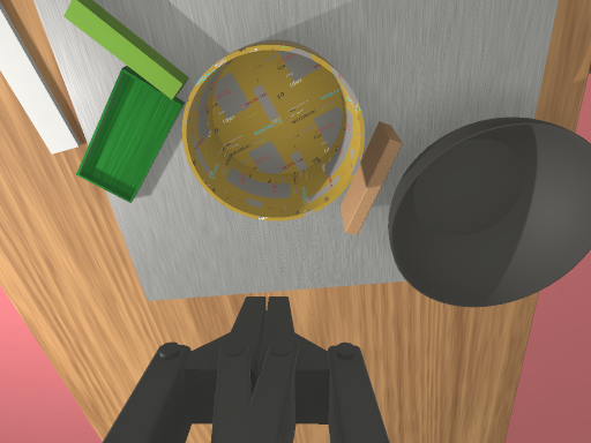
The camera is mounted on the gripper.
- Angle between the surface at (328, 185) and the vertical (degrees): 4
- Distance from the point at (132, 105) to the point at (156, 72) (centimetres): 4.8
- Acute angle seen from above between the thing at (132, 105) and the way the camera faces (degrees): 34
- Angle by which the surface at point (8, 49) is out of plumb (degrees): 90
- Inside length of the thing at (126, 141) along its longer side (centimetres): 10.4
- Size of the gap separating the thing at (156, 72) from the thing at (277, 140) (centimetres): 1.8
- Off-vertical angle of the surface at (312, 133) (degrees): 90
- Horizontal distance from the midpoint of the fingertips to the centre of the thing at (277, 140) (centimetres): 0.8
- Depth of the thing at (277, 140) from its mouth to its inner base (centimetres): 6.8
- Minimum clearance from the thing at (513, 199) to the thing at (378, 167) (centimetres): 1.2
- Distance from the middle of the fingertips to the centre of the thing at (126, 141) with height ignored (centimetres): 13.7
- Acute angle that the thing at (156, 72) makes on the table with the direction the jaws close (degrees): 41
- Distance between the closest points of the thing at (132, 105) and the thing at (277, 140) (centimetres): 2.0
